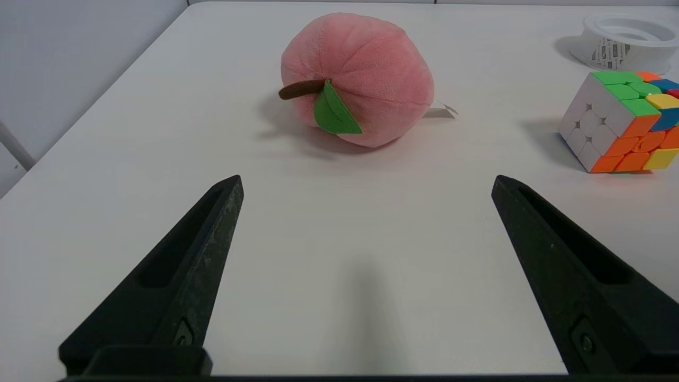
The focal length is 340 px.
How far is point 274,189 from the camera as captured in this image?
0.249 m

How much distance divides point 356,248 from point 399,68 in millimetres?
124

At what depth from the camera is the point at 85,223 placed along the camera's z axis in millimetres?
227

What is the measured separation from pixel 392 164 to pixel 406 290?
0.110 metres

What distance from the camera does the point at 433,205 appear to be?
9.38 inches

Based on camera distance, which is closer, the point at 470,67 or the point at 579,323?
the point at 579,323

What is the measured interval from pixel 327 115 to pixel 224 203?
15.2 centimetres

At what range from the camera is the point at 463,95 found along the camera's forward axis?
347 mm

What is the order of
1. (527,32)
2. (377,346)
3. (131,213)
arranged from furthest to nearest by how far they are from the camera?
(527,32)
(131,213)
(377,346)

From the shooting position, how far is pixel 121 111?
32.6 cm

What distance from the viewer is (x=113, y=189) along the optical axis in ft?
0.818

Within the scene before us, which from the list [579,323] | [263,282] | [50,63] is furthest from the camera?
[50,63]

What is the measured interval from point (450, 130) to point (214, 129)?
210mm

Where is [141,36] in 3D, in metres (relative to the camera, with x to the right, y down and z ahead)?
(-0.253, -0.201, 0.434)

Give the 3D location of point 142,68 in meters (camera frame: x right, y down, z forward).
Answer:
(-0.226, -0.143, 0.390)

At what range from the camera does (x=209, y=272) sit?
3.54 inches

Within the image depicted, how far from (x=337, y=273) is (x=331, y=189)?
71mm

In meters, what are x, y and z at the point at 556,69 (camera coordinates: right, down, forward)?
(0.249, -0.141, 0.387)

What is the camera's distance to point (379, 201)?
0.790 feet

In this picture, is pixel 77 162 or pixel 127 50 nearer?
pixel 77 162

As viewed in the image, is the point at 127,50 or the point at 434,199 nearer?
the point at 434,199

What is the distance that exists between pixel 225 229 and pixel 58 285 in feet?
0.525

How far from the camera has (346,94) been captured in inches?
9.41
